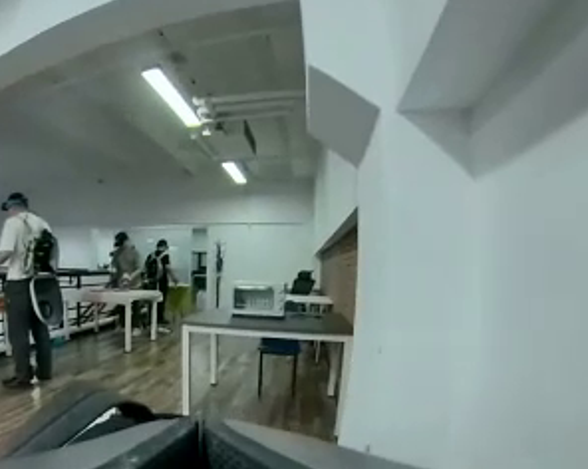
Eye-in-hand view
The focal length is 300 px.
Question: Is the spot at pixel (144, 309) in front of the spot at pixel (294, 56), as seen from the camera?
Answer: nope

Question: Which object has the greater depth, the spot at pixel (193, 267) or the spot at pixel (213, 48)?
Answer: the spot at pixel (193, 267)

Question: depth from camera for the spot at pixel (453, 221)
Answer in centimeters. Write numbers in words.
Answer: sixty-six centimetres

Question: How much is the distance from the spot at pixel (453, 221) to the spot at pixel (193, 267) (centimeters)? Write numbers in words.
Answer: five hundred thirty-four centimetres

